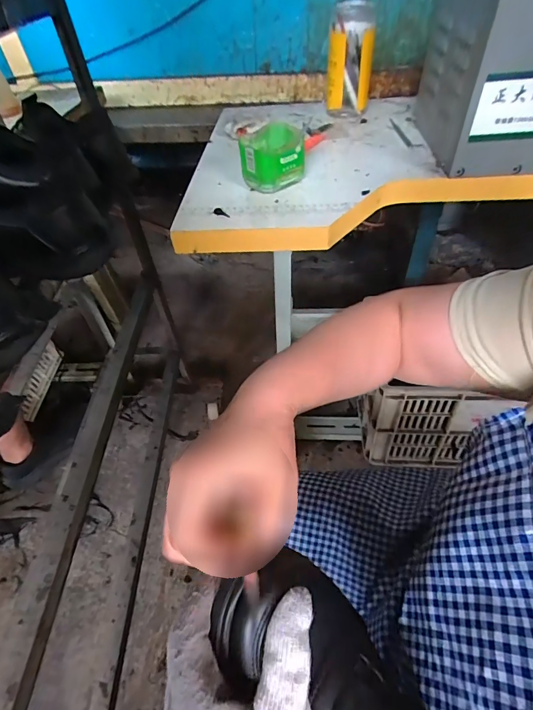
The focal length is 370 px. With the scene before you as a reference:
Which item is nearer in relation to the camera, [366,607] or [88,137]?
[366,607]

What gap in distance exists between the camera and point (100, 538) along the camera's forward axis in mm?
977

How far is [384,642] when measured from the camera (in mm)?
400

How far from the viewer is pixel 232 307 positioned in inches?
62.29

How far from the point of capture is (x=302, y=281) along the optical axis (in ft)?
5.65

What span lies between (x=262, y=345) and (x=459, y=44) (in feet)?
3.74

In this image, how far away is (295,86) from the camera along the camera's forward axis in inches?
39.86

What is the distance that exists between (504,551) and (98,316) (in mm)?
969

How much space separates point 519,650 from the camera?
208 mm

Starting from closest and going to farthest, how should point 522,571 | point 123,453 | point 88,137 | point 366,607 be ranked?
point 522,571, point 366,607, point 88,137, point 123,453

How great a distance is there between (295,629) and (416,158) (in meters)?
0.67

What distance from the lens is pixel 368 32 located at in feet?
2.44

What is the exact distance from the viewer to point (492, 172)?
22.23 inches

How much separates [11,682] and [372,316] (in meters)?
0.51

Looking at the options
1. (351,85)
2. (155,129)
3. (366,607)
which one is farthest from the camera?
(155,129)

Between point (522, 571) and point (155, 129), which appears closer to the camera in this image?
point (522, 571)

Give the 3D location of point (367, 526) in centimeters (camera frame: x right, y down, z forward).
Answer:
(12.8, 21.6, 47.1)

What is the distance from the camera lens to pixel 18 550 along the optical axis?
3.160ft

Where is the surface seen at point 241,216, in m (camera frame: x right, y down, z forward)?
(-0.037, -0.204, 0.549)

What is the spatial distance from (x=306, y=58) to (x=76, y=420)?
124.6cm

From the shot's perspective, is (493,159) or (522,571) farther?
(493,159)

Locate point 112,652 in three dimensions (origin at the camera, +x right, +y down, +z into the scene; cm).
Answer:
(-23.8, 45.9, 57.6)

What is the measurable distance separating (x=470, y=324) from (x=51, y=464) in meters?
1.16
